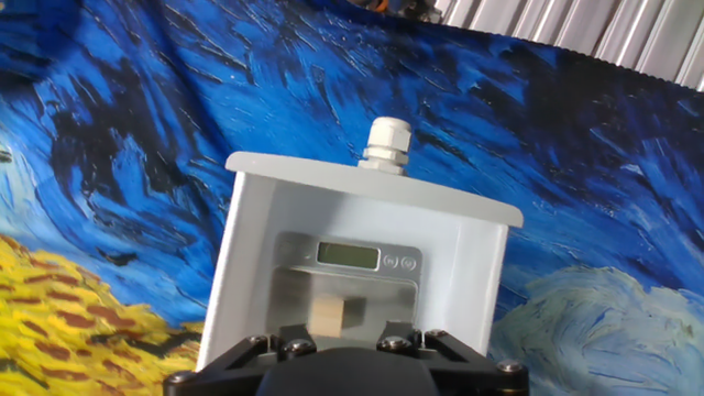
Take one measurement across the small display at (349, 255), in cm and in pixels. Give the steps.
Actual size ≈ 4.1 cm
Endpoints: (318, 252), (377, 259)
Size in pixels = √((377 − 318)² + (259 − 252)²) = 59 px
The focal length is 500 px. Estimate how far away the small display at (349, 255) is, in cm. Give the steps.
Distance from the camera = focal length × actual size ÷ size in pixels = 500 × 4.1 ÷ 59 = 34.7 cm
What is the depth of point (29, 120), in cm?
46.7
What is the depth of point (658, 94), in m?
0.46
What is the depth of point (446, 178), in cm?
46.2
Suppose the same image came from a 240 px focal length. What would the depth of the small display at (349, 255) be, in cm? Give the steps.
Distance from the camera = focal length × actual size ÷ size in pixels = 240 × 4.1 ÷ 59 = 16.7 cm
